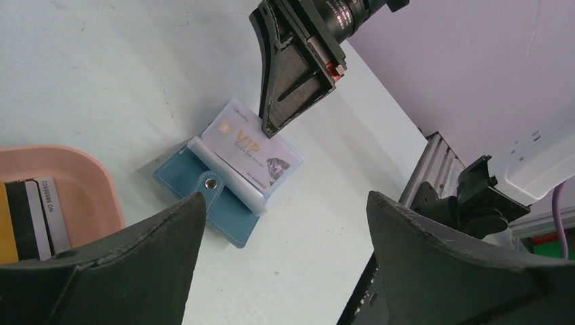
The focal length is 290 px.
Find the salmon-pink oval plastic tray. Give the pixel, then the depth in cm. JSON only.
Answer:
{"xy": [74, 176], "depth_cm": 22.1}

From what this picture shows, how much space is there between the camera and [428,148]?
64.7 cm

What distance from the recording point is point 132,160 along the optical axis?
265 mm

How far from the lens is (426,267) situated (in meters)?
0.085

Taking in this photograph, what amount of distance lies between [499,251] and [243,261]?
0.241m

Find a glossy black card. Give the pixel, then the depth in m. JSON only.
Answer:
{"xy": [24, 217], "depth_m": 0.199}

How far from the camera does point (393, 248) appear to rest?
111 millimetres

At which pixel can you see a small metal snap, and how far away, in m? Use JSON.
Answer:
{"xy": [211, 181], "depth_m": 0.249}

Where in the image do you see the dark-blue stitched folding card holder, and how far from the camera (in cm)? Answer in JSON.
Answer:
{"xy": [224, 210], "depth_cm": 26.6}

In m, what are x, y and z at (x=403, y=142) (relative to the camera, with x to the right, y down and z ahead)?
(0.230, -0.042, 0.583)

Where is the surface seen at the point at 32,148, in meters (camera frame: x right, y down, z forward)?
(-0.168, -0.010, 0.190)

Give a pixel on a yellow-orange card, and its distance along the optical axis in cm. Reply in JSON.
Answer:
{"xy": [5, 227], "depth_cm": 18.8}

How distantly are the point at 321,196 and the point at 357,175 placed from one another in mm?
93

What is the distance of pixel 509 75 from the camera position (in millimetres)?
576

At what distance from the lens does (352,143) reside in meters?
0.479

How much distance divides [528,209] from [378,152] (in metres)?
0.224

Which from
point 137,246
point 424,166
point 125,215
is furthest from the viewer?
point 424,166

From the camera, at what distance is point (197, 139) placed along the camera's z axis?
11.00 inches

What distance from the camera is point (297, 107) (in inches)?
11.32

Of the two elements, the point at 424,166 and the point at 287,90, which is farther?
the point at 424,166

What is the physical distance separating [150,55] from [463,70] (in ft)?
1.983
